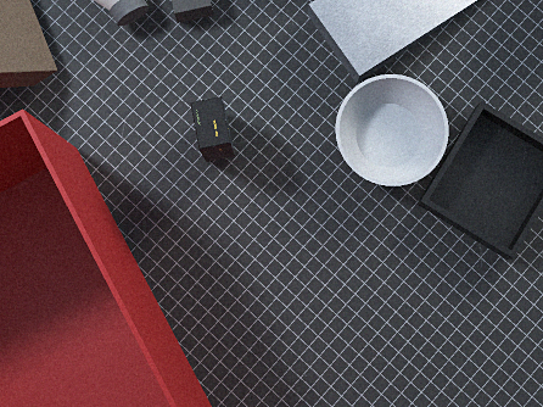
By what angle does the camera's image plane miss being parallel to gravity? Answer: 85°
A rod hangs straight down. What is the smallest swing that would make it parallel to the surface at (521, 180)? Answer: 90°
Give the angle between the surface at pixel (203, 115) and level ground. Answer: 0°
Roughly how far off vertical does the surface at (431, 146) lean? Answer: 28°
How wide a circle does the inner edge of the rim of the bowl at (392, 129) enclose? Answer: 8.5 centimetres
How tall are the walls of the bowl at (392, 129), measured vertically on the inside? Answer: 3.0 centimetres
